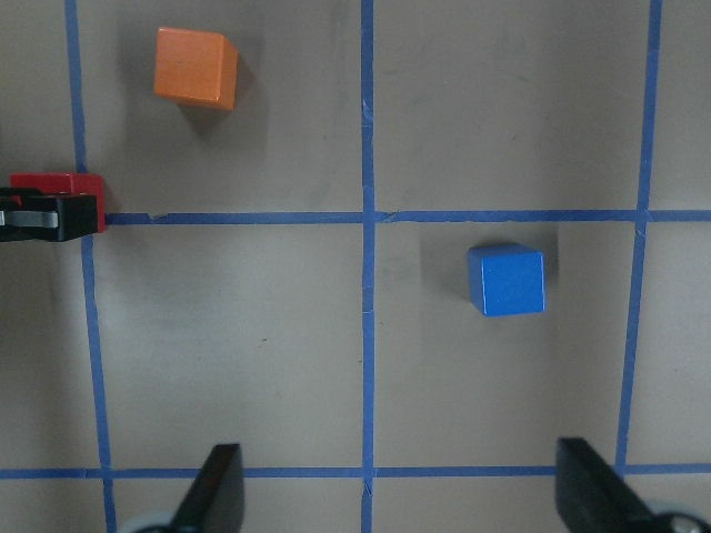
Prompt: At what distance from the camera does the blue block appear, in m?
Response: 0.403 meters

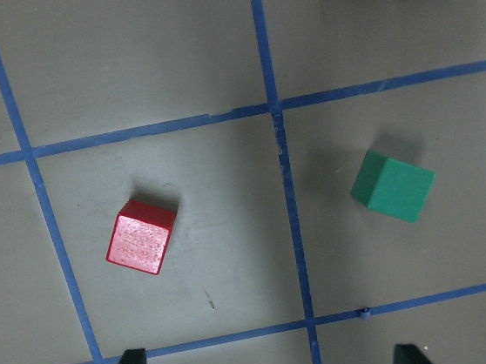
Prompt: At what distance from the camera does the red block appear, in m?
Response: 0.356 meters

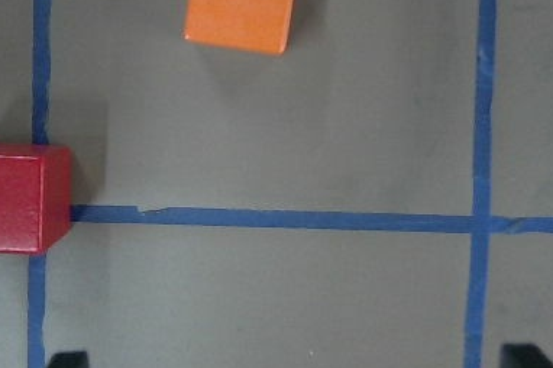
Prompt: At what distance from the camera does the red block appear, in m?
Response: 0.325 meters

